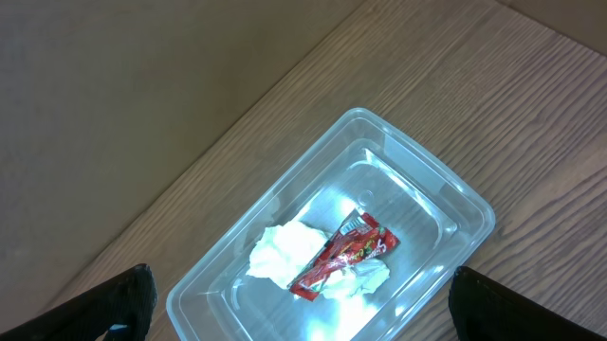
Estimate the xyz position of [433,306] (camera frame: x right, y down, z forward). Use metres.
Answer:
(0.157, 0.162, 0.361)

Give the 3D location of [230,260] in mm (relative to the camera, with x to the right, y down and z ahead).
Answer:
(-93, 122, 406)

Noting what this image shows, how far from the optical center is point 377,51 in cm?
48.3

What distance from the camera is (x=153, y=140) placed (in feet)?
1.37

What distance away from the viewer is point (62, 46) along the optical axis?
272mm

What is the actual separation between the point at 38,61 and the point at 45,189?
0.544 feet

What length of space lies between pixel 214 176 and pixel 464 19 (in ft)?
1.49

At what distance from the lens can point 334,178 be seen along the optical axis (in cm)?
43.5

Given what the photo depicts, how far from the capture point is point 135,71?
1.094 ft

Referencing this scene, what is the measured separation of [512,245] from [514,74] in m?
0.23

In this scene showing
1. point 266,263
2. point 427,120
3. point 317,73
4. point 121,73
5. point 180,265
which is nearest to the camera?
point 121,73

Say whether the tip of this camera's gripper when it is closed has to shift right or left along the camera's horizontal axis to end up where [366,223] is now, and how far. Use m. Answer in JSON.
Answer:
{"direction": "right", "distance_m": 0.082}

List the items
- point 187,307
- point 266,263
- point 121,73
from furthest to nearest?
point 266,263, point 187,307, point 121,73

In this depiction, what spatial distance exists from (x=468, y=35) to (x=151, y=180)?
52.1 centimetres

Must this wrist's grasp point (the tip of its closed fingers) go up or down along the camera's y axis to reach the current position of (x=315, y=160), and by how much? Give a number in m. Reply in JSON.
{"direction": "up", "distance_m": 0.045}

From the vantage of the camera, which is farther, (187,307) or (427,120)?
(427,120)

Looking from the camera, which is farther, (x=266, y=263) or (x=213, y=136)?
(x=213, y=136)

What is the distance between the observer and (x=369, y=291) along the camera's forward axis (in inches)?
14.46

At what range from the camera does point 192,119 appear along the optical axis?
0.44 m

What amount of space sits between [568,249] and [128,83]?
524 millimetres

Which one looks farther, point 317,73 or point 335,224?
point 317,73

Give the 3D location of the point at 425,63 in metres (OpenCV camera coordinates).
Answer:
(0.185, -0.156, 0.455)

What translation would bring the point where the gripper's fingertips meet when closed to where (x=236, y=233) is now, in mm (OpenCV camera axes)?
(-73, 39, 255)

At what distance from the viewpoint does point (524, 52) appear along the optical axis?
0.42m

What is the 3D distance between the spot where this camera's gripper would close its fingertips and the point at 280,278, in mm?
316

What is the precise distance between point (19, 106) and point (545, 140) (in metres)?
0.57

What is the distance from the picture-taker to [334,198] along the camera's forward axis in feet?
1.41
